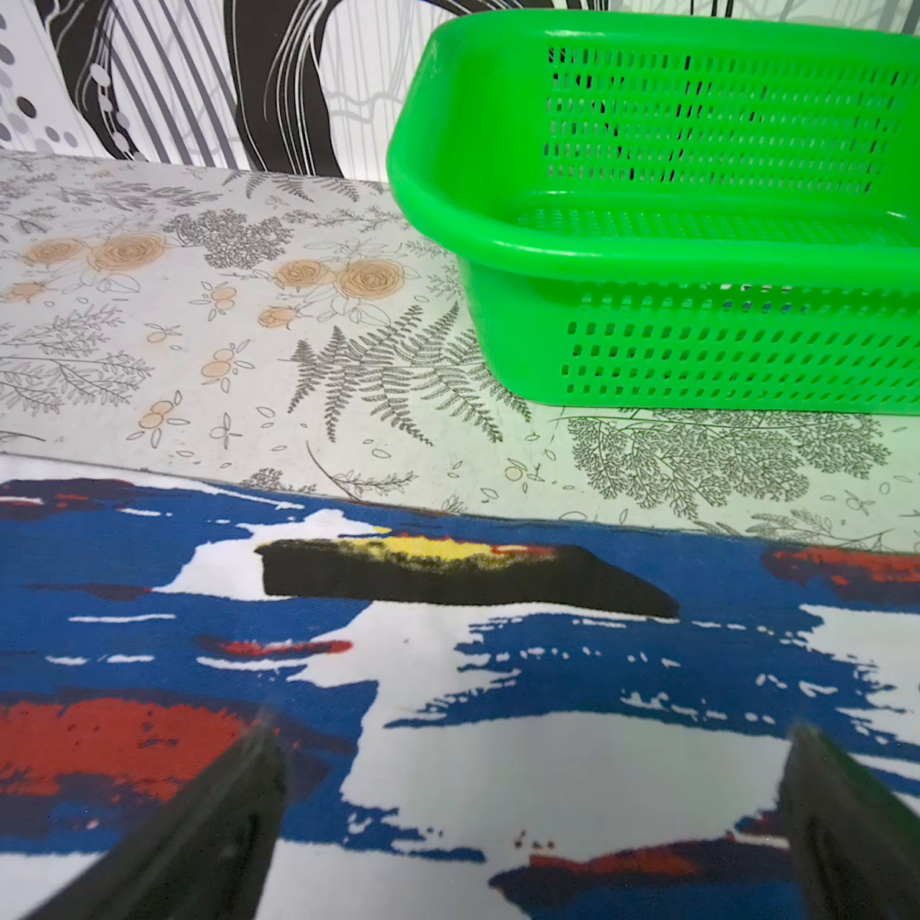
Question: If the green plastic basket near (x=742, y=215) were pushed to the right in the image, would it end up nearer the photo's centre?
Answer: no

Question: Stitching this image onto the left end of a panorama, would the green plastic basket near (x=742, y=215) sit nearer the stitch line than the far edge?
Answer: yes

